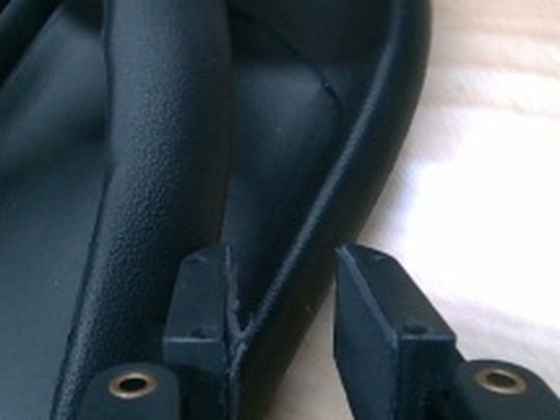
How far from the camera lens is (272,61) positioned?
0.17 m

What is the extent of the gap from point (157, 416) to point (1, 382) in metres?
0.10

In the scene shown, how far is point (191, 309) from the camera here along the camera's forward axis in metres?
0.08

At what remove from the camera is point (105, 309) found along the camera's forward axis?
0.296 ft

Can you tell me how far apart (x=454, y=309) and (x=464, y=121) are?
0.05 m

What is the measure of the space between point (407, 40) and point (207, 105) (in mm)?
63

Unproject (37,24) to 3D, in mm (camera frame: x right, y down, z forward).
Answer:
(-80, -61, 185)

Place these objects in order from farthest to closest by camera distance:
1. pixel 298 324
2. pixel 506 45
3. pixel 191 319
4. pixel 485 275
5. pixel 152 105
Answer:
pixel 506 45 > pixel 485 275 > pixel 298 324 > pixel 152 105 > pixel 191 319

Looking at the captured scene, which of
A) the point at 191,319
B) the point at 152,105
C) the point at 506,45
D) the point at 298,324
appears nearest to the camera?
the point at 191,319

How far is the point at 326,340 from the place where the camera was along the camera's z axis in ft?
0.43

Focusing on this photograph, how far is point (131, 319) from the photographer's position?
0.301 ft

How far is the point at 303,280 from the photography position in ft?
0.39

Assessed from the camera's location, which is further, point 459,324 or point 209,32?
point 459,324

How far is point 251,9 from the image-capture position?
17.5 centimetres

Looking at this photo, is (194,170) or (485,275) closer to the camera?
(194,170)

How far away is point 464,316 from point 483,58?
7.5 cm

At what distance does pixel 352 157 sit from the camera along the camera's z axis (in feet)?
0.42

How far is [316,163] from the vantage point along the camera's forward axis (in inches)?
5.39

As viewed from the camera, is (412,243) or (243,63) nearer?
(412,243)

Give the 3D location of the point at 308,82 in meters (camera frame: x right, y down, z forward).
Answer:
(0.008, -0.035, 0.161)

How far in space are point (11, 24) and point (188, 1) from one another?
100mm

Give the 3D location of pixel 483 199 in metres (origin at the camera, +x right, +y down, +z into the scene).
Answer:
(0.051, -0.002, 0.148)

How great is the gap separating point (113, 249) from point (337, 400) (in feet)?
0.23
